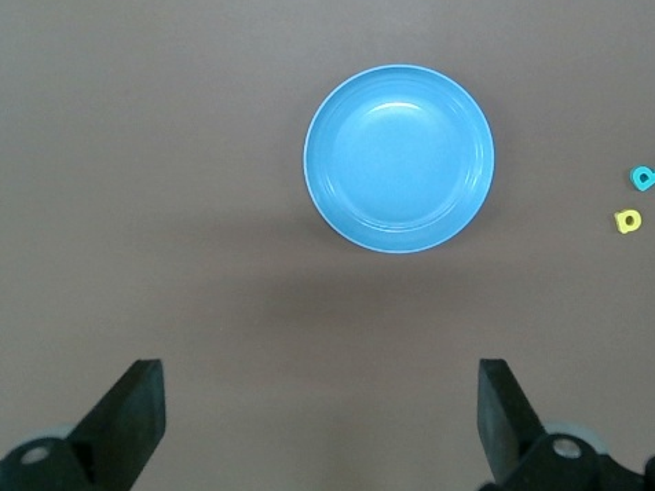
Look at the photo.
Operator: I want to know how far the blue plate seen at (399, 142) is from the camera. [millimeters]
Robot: 568 millimeters.
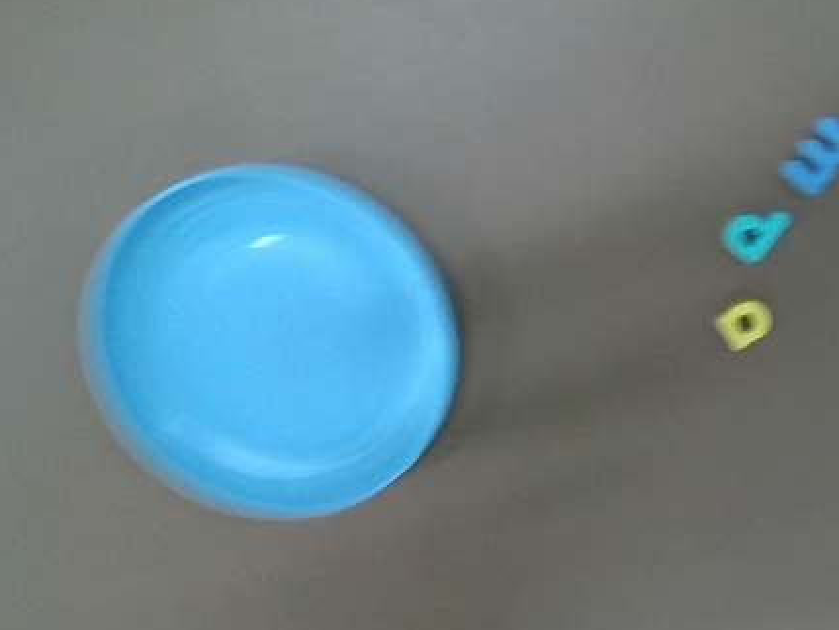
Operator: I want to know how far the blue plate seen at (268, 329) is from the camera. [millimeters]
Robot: 428 millimeters.
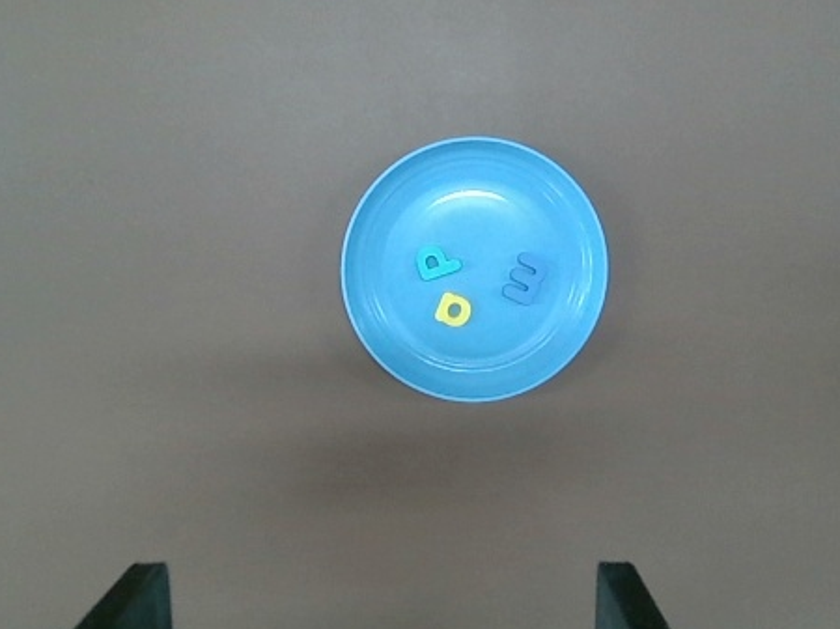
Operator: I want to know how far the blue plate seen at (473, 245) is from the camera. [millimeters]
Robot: 549 millimeters.
